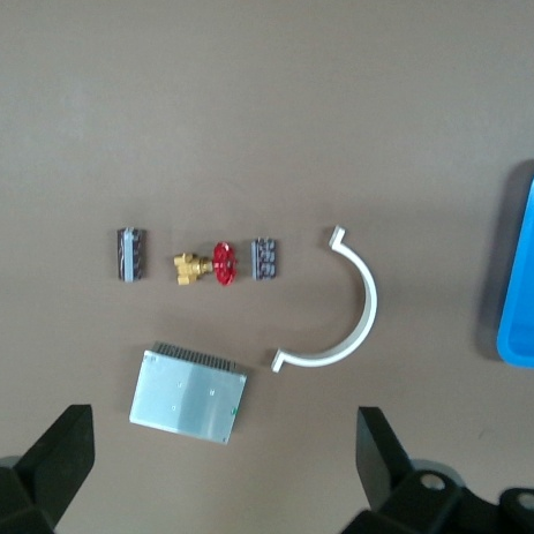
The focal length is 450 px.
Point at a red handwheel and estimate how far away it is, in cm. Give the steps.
Pixel: (224, 260)
Endpoints: (224, 242), (224, 285)
Size in the image = 285 - 242 = 43 px
Actual size ≈ 5.0 cm
Distance from the camera = focal length * actual size / size in the image = 450 * 5.0 / 43 = 52.3 cm
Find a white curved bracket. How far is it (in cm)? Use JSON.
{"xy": [345, 348], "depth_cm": 56.4}
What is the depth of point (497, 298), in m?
0.579
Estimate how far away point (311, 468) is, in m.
0.622
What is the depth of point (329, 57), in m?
0.520
